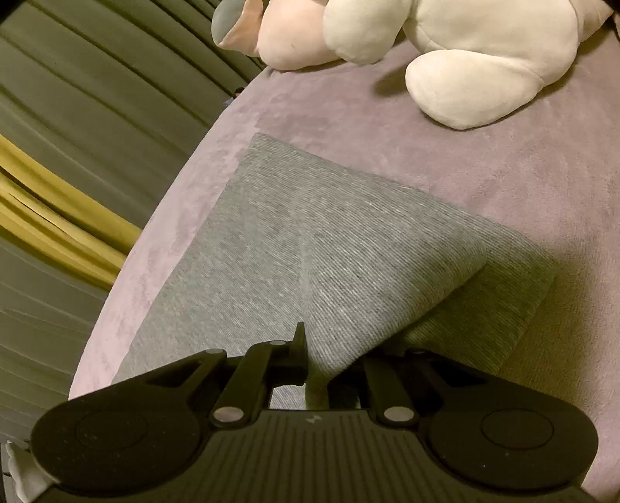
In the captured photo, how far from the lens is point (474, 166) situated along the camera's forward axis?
13.3cm

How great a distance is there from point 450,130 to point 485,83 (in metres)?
0.039

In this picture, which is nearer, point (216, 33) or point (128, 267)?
point (216, 33)

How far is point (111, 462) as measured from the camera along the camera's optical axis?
0.108 feet

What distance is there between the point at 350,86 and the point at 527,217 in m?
0.184

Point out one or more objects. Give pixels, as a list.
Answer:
- pants [310, 240]

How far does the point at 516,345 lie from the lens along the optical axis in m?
0.091

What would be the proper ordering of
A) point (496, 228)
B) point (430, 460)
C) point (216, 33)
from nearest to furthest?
point (430, 460)
point (496, 228)
point (216, 33)

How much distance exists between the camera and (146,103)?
2.588 ft

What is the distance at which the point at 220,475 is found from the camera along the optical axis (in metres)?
0.037

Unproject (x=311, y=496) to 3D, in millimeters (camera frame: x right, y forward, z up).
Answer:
(0, 34, -38)

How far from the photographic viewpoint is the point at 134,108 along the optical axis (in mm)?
770

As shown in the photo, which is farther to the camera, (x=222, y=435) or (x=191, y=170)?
(x=191, y=170)

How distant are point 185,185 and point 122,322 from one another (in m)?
0.212

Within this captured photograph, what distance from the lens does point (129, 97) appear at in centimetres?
73.4

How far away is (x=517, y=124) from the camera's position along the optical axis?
4.85 inches

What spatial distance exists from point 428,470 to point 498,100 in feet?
0.565

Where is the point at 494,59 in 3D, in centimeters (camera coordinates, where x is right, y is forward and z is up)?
(10.0, 10.5, 11.2)
